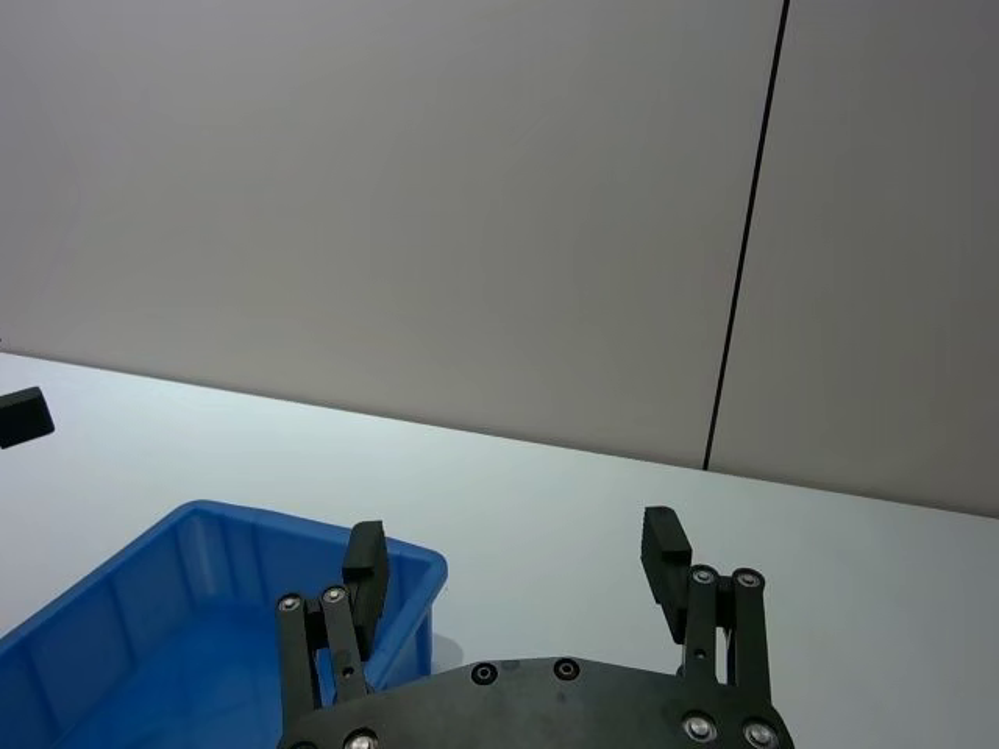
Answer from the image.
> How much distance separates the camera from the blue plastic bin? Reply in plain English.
The blue plastic bin lies at roughly 14.4 inches from the camera.
